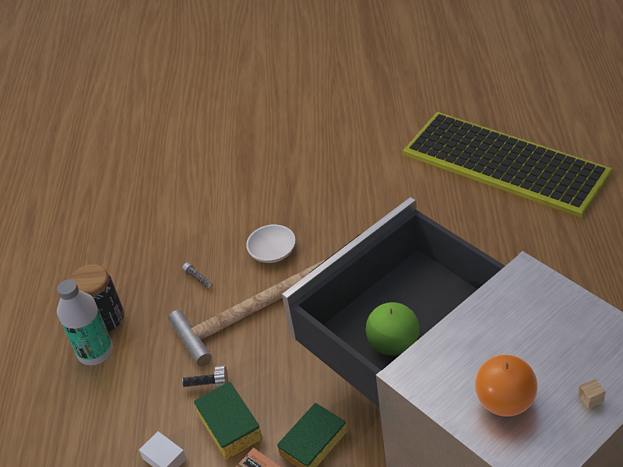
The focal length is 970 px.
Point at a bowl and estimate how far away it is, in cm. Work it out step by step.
Pixel: (271, 244)
Edge pixels: (246, 244), (294, 244)
Apparent span = 294 - 246 = 48 px
Actual span ~ 8.5 cm
Distance = focal length * actual span / apparent span = 970 * 8.5 / 48 = 171.8 cm
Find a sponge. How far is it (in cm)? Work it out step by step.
Pixel: (228, 420)
Edge pixels: (211, 391), (246, 448)
Apparent span = sqrt((246 - 211)**2 + (448 - 391)**2) = 67 px
Actual span ~ 10.2 cm
Distance = focal length * actual span / apparent span = 970 * 10.2 / 67 = 147.7 cm
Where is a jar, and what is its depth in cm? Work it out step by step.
Pixel: (100, 293)
Edge pixels: (82, 266), (122, 321)
Apparent span = sqrt((122 - 82)**2 + (321 - 266)**2) = 68 px
Actual span ~ 11.5 cm
Distance = focal length * actual span / apparent span = 970 * 11.5 / 68 = 164.0 cm
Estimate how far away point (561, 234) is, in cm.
166.0
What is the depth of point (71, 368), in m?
1.579
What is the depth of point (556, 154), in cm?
177.6
